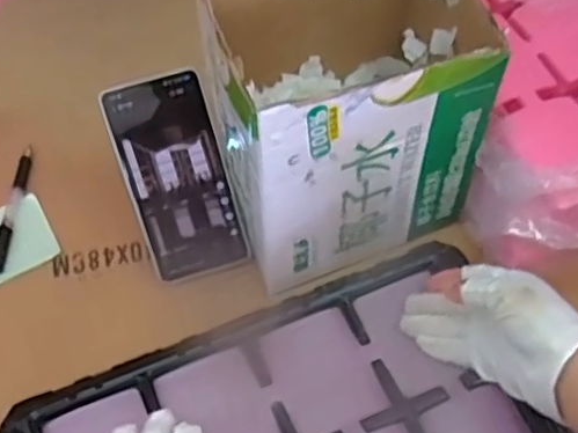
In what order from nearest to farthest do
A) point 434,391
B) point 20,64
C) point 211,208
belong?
point 434,391 < point 211,208 < point 20,64

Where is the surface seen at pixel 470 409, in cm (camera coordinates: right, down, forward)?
(13.1, 13.8, 51.4)

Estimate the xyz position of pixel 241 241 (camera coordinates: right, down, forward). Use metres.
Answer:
(-0.038, 0.021, 0.594)

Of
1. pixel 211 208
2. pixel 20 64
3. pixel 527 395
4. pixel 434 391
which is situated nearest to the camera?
pixel 527 395

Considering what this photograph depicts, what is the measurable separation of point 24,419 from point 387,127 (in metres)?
0.324

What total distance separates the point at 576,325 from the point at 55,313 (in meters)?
0.396

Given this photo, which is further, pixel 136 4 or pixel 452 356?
pixel 136 4

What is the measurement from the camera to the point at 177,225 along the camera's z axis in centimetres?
58.3

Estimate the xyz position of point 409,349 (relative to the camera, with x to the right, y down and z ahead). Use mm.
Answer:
(92, 101, 547)

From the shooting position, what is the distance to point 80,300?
60.1cm

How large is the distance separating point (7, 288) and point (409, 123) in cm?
35.2

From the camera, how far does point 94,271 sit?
0.619 m

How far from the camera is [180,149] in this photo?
56.7 cm

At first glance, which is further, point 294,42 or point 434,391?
point 294,42

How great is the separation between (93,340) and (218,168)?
0.171m

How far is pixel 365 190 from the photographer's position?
53.9 centimetres

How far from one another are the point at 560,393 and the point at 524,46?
314mm

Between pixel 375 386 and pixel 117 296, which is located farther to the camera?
pixel 117 296

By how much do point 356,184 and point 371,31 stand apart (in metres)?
0.154

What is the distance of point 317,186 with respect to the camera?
0.510 m

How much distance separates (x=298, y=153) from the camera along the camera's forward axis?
0.471 metres

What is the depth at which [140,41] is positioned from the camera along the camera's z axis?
87.7cm

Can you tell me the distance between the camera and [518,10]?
2.096 ft
